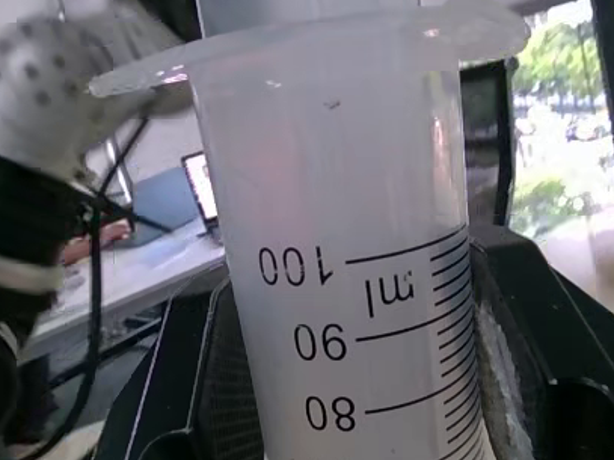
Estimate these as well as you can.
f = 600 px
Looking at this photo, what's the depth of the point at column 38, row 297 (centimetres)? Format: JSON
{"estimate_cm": 26.9}

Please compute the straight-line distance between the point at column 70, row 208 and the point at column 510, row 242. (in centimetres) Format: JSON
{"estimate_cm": 23.1}

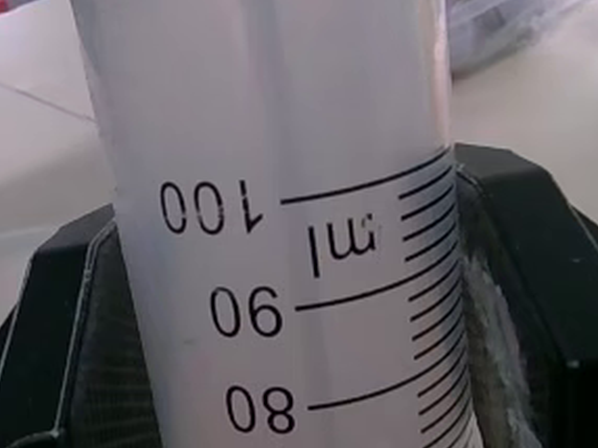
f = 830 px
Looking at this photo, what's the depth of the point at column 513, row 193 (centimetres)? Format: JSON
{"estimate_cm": 8.0}

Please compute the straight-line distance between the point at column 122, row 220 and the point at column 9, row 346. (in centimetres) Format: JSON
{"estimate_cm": 1.6}

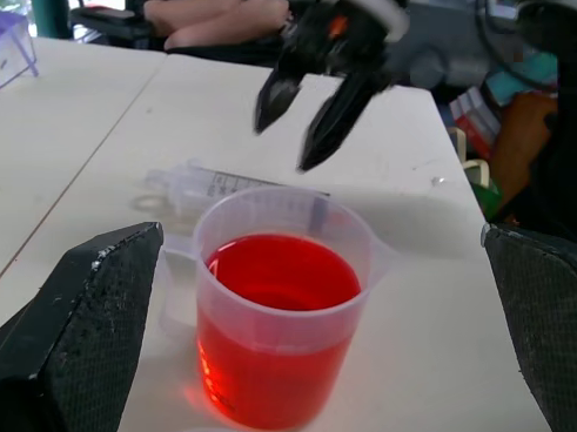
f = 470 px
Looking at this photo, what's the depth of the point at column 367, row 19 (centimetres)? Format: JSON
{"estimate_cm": 28.3}

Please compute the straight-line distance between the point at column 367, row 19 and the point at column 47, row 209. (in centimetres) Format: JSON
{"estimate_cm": 28.0}

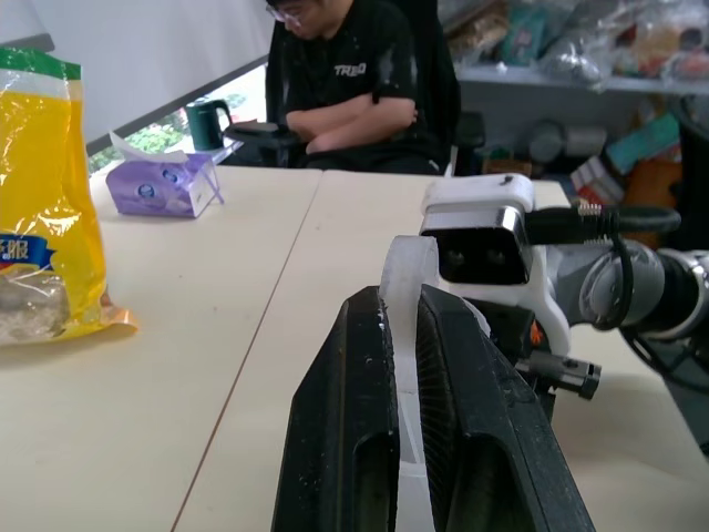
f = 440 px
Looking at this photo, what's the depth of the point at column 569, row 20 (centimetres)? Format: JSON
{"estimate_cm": 136.8}

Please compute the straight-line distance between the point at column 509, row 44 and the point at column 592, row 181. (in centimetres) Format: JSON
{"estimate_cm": 53.5}

